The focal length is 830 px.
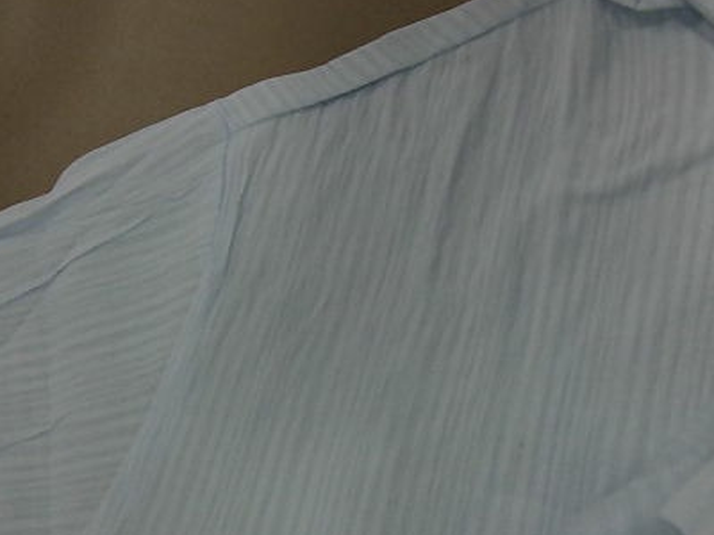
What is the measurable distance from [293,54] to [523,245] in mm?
119

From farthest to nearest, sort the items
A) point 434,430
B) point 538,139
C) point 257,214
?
point 257,214 > point 538,139 > point 434,430

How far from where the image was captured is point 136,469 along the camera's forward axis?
0.919ft

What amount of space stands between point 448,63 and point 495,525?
0.157 meters

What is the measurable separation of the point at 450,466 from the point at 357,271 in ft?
0.235

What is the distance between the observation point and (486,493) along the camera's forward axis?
241mm

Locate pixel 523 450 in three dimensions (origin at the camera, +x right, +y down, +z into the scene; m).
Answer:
(0.049, 0.054, 0.241)

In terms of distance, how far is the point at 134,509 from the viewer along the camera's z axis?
0.904ft

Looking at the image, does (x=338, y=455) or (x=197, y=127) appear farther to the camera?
(x=197, y=127)

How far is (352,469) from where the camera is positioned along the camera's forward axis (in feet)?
0.841

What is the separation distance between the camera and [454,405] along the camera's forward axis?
25.3 cm

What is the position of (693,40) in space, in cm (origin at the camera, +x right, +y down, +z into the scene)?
(10.8, -7.3, 26.7)

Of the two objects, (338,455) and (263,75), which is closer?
(338,455)

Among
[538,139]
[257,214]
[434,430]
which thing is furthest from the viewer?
[257,214]

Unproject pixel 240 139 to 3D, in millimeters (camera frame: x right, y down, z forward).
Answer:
(-43, -47, 308)

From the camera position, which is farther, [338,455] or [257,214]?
[257,214]

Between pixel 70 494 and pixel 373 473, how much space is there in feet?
0.363

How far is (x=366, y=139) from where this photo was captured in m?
0.293

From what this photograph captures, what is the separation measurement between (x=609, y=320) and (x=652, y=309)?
13mm

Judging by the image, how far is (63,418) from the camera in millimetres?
296

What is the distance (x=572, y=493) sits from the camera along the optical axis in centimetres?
23.3

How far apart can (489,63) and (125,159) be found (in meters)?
0.143

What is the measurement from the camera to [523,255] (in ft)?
0.855
